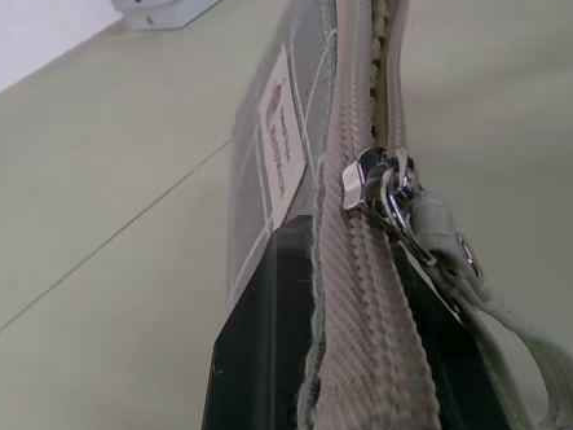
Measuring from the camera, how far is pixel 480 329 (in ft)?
0.234

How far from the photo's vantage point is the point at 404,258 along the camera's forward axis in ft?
0.234

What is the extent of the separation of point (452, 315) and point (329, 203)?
2.2cm

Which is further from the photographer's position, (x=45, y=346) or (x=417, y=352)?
(x=45, y=346)

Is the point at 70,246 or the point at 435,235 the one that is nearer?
the point at 435,235

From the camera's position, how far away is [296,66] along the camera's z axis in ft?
0.447

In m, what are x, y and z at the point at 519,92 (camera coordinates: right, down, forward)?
(0.114, -0.060, 0.248)

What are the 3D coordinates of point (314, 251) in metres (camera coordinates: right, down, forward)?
(0.004, 0.005, 0.072)

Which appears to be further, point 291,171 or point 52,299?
point 52,299

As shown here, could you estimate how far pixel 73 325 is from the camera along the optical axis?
233 mm

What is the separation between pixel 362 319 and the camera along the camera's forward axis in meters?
0.062

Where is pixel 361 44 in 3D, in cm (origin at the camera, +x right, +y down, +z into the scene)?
(1.5, -3.5, 10.3)

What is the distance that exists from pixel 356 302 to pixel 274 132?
3.21 inches

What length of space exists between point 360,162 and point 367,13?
0.177 ft

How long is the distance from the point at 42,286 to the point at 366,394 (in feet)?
0.810

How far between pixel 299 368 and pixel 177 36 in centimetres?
50.0

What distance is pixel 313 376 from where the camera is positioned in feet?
0.202

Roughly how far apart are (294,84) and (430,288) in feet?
0.258

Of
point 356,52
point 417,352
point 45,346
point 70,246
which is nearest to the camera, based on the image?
point 417,352

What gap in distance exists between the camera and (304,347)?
0.064 metres

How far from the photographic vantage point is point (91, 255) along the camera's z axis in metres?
0.272

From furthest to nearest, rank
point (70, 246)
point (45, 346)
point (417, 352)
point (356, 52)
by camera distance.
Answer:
point (70, 246)
point (45, 346)
point (356, 52)
point (417, 352)

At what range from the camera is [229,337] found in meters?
0.069
